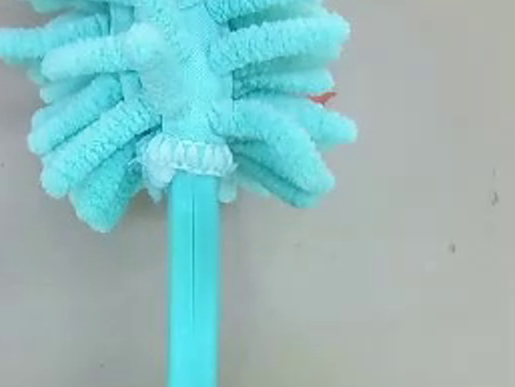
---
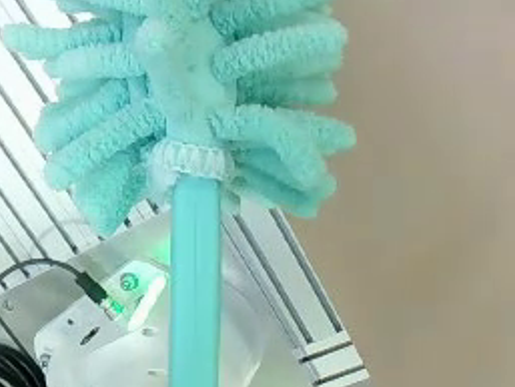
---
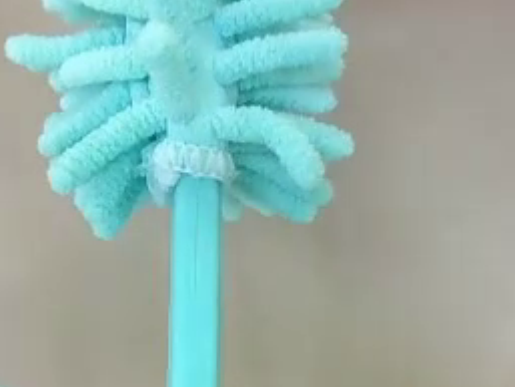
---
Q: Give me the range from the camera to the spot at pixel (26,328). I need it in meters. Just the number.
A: 0.498
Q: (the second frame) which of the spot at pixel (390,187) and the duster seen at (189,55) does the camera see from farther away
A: spot at pixel (390,187)
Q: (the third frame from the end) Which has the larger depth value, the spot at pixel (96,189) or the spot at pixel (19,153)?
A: spot at pixel (19,153)
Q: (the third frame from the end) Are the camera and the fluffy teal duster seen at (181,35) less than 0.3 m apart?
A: yep
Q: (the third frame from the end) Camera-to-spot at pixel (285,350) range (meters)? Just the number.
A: 0.254
